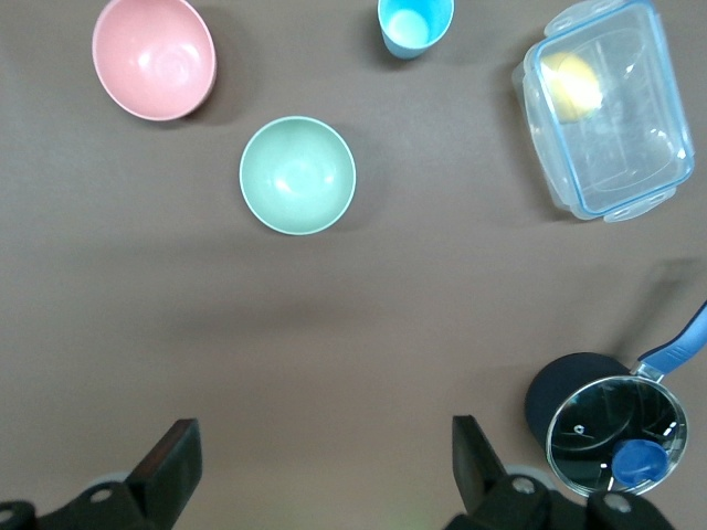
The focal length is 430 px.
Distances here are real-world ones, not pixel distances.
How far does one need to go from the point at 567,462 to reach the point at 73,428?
675 millimetres

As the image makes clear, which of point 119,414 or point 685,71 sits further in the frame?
point 119,414

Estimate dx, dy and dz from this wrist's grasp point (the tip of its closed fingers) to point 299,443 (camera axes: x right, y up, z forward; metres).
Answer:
(-0.070, -0.194, 0.449)

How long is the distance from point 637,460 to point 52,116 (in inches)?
32.36

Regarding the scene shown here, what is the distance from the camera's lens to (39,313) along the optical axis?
0.58 metres

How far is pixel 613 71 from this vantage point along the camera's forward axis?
1.592ft

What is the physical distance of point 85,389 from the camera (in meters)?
0.60

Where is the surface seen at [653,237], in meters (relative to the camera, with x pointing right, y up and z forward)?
(0.383, 0.037, 0.546)

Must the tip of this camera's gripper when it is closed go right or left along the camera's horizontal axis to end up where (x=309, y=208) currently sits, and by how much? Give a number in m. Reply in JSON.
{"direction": "left", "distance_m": 0.047}

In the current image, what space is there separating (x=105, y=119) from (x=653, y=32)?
643 mm

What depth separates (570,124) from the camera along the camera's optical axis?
0.50 m

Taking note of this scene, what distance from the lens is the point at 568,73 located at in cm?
48.0

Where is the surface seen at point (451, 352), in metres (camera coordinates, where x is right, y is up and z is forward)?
(0.130, -0.118, 0.584)

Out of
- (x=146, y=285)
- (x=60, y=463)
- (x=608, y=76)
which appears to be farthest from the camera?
(x=60, y=463)

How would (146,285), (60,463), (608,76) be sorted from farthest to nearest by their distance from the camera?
(60,463) → (146,285) → (608,76)

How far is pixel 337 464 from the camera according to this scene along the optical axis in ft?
2.03

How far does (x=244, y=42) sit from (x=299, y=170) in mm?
163

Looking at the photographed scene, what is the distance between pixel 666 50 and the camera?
466 mm

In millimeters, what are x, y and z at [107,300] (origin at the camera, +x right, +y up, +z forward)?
(-338, -46, 577)

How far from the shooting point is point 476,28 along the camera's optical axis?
19.56 inches

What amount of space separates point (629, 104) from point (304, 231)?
40.9 centimetres

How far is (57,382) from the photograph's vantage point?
0.60 meters

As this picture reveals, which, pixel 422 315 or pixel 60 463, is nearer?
pixel 422 315

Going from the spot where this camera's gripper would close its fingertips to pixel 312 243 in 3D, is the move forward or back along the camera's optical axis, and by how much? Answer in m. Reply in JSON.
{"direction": "forward", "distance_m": 0.393}

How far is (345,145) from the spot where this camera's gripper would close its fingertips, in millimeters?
380

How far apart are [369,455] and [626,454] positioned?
32.6 cm
